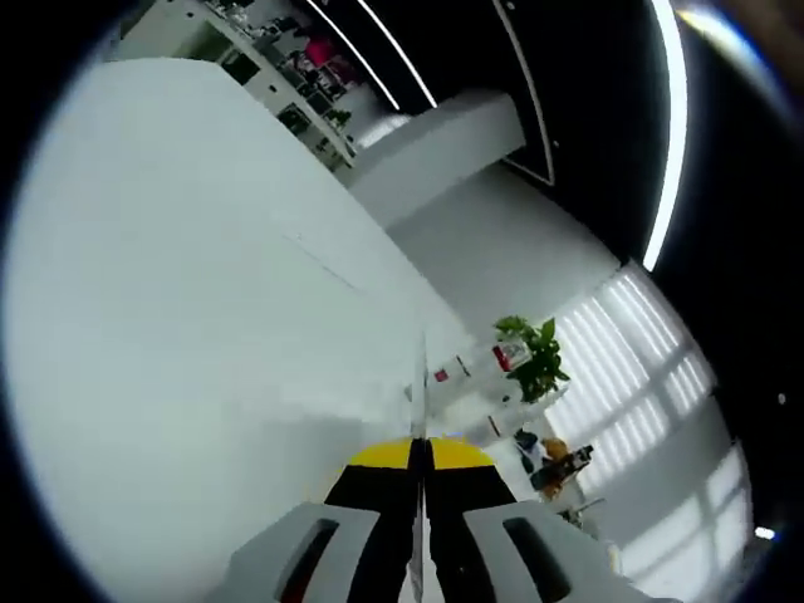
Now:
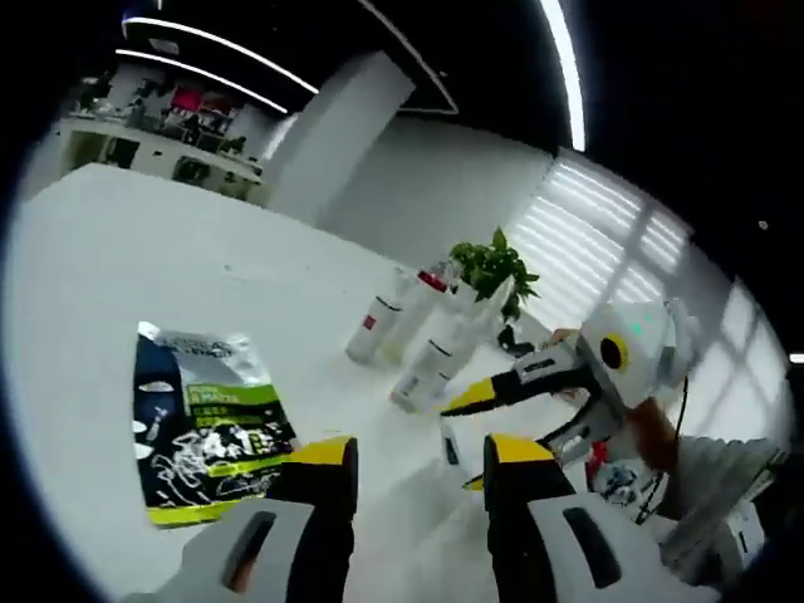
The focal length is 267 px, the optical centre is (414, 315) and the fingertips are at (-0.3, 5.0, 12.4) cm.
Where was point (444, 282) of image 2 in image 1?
[510, 364]
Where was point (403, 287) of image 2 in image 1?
[480, 356]
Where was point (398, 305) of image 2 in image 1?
[470, 370]
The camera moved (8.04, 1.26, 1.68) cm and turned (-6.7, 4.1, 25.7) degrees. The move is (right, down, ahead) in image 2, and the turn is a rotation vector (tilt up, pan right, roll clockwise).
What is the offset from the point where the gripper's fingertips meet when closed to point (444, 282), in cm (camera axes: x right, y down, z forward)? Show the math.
Same point in image 1: (510, 364)
Lens distortion: too large to triangulate
Depth by eye ~ 35.3 cm
Right of the camera = (x - centre x) * depth / focal length = (444 - 414) * 35.3 / 267 = 4.0 cm
Down from the camera = (y - centre y) * depth / focal length = (282 - 315) * 35.3 / 267 = -4.4 cm
From the fingertips = (right, down, depth) - fingertips = (4.0, -4.4, 35.3) - (-0.3, 5.0, 12.4) = (4.3, -9.4, 22.9) cm
Is that point where the fingertips would close? no
